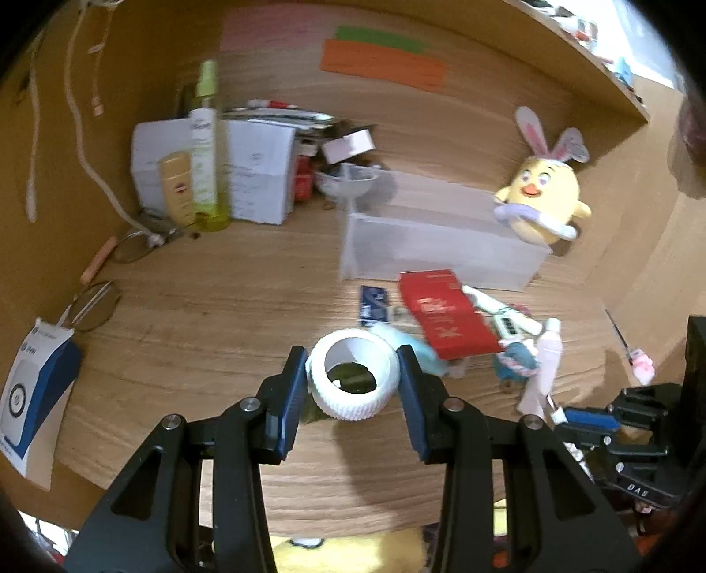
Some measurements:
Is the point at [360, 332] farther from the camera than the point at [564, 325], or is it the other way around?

point at [564, 325]

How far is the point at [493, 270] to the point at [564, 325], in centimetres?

14.2

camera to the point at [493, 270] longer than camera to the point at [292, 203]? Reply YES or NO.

NO

